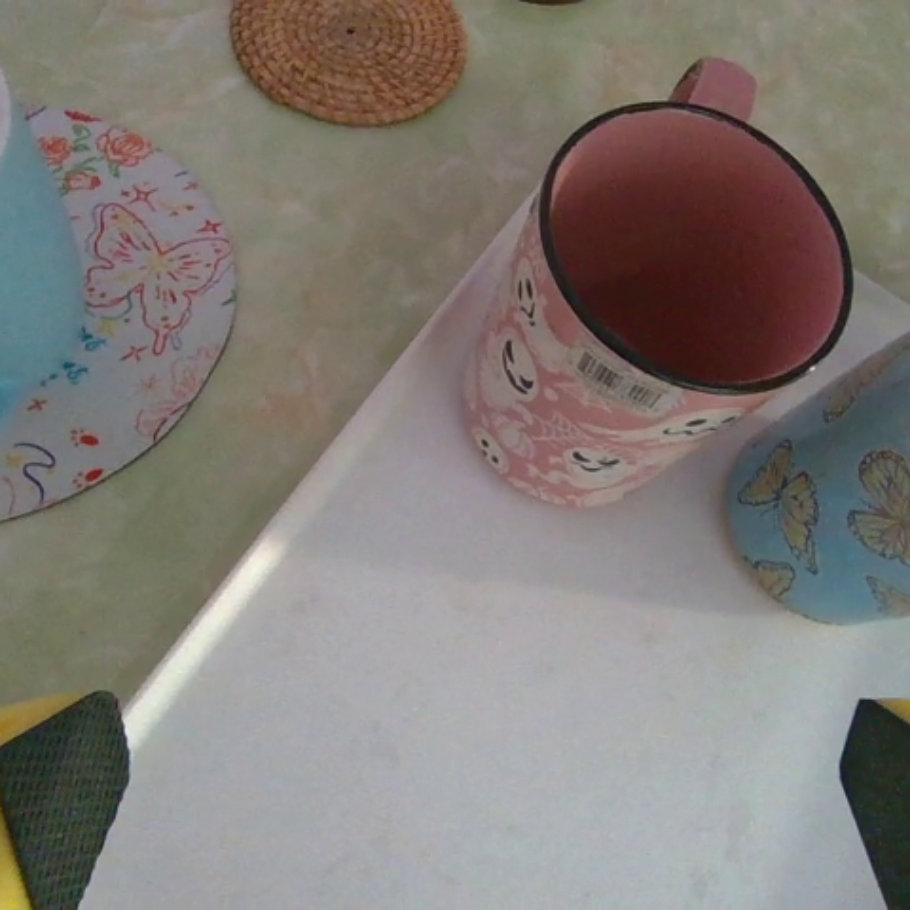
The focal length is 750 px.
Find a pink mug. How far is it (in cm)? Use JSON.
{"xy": [624, 359], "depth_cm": 17.6}
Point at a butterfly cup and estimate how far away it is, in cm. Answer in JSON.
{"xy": [850, 522], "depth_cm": 23.0}
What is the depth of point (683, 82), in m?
0.240
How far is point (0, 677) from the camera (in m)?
0.234
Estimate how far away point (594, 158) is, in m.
0.206
